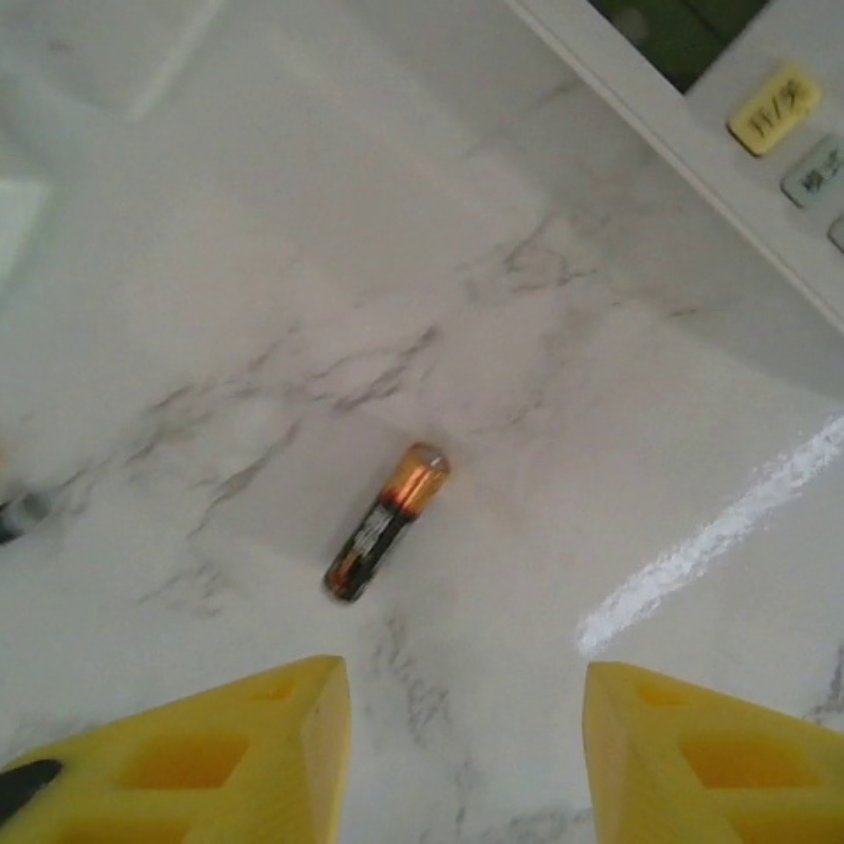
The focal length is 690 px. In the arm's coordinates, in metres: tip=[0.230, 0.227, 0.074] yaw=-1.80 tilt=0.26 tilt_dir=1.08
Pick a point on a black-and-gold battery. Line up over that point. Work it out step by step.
Black-and-gold battery: pixel (419, 475)
Where the gripper would land: (540, 496)
Gap right in the image ≈ -0.025 m
Gap up in the image ≈ 0.005 m
Image right, in the arm's axes = (cos(yaw), sin(yaw)) = (cos(-1.80), sin(-1.80)) = (-0.227, -0.974)
Image up, in the arm's axes = (-sin(yaw), cos(yaw)) = (0.974, -0.227)
Move = gap right × image right + gap up × image up = -0.025 × (-0.227, -0.974) + 0.005 × (0.974, -0.227) = (0.011, 0.023) m
New position = tip + move = (0.230, 0.227) + (0.011, 0.023) = (0.241, 0.250) m
Length of the move = √(0.011² + 0.023²) = 0.025 m
Already lined up (within 0.02 m)? 0.025 ≥ 0.02, so no
